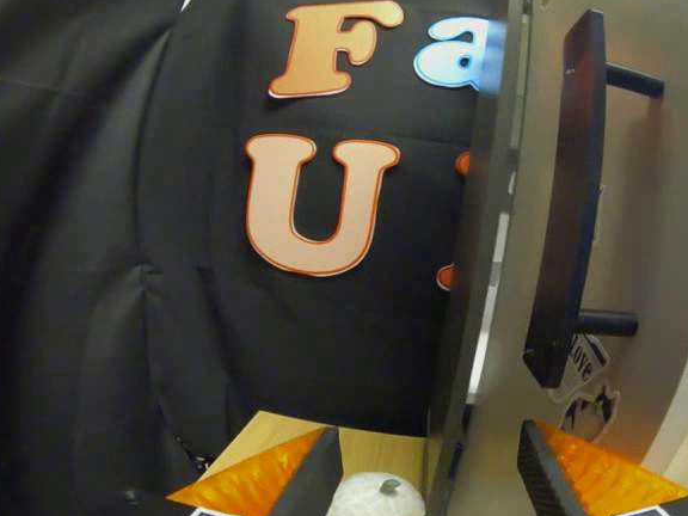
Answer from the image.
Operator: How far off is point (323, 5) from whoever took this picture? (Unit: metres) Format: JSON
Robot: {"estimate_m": 0.748}
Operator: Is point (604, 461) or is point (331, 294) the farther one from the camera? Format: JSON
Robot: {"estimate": "point (331, 294)"}
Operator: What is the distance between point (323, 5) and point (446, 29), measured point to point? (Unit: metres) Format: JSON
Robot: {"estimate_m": 0.314}
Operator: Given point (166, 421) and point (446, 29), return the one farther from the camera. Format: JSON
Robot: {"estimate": "point (166, 421)"}
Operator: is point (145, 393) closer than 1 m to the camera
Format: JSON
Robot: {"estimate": true}
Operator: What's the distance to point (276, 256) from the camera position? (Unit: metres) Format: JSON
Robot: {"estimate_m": 0.794}
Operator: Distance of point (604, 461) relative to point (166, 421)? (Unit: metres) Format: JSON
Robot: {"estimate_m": 0.981}
